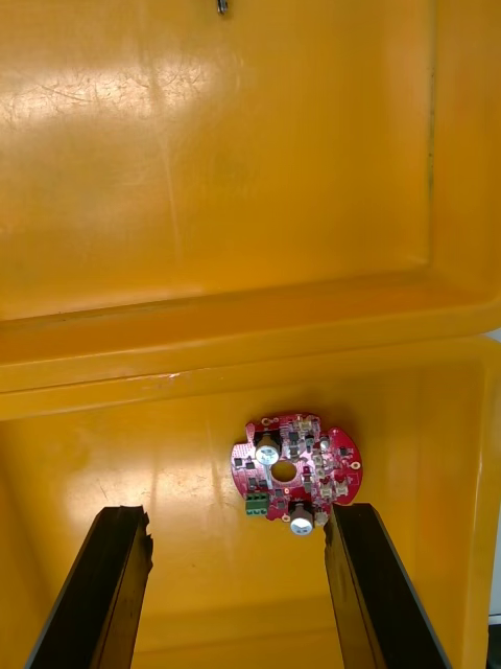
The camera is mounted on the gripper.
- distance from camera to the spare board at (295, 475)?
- about 29.0 cm
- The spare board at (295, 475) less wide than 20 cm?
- yes
